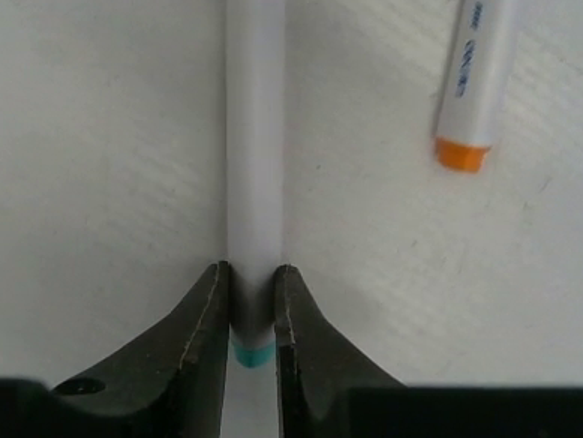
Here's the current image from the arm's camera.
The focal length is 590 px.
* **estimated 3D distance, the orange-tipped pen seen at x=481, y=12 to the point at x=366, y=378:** 0.09 m
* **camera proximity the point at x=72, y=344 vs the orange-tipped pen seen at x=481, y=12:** the orange-tipped pen seen at x=481, y=12
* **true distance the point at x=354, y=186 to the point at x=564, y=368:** 0.08 m
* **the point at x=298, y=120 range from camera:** 0.14 m
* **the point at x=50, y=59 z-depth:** 0.14 m
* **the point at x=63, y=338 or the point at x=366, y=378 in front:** the point at x=366, y=378
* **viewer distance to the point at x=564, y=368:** 0.16 m
